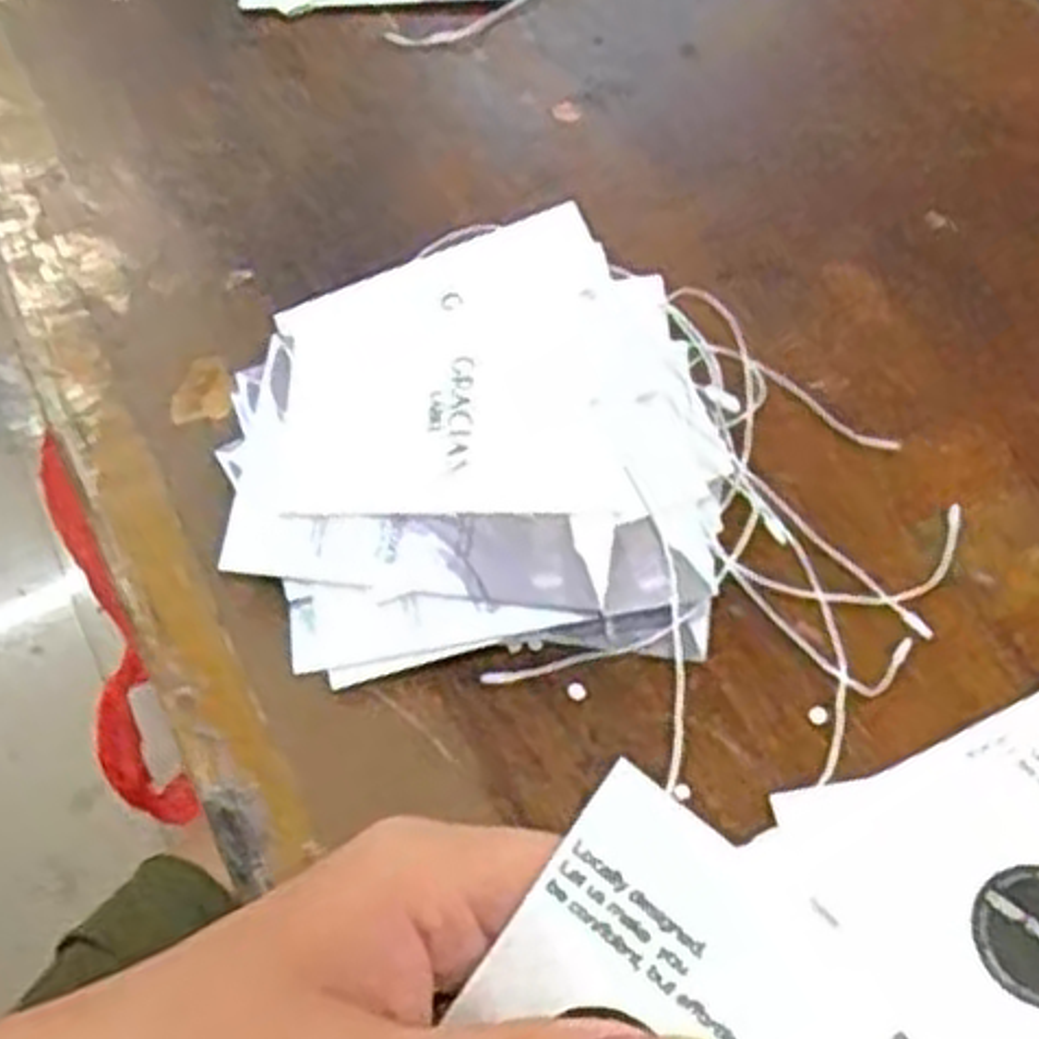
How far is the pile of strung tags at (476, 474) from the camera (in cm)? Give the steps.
Edges: (221, 451), (734, 455)
Real size: about 13.8 cm
Size in the image = sqrt((734 - 221)^2 + (455 - 451)^2) = 513 px
Focal length: about 1380 px
Depth = focal length * real size / size in the image = 1380 * 13.8 / 513 = 37.1 cm
